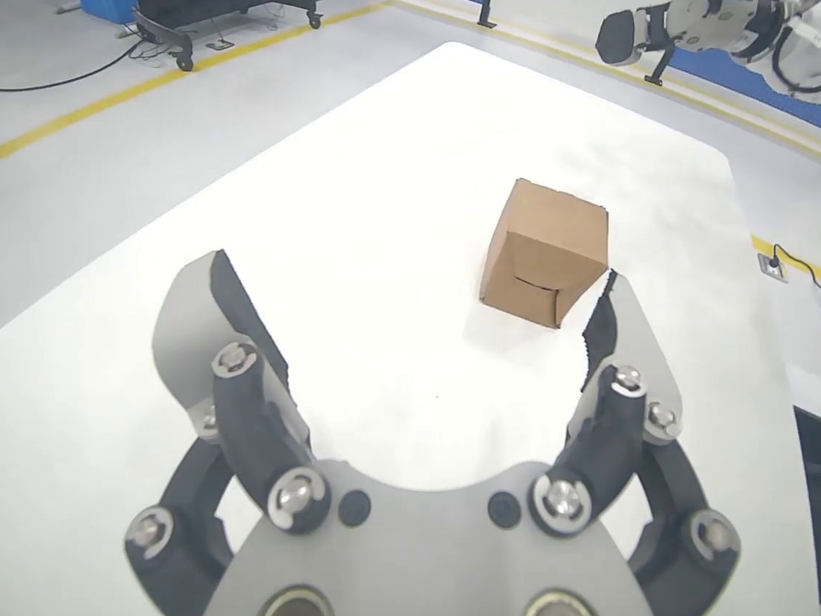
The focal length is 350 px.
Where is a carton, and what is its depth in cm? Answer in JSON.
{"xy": [548, 253], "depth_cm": 25.8}
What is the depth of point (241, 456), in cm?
6.3
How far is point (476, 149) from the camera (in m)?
0.477
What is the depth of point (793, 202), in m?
1.805
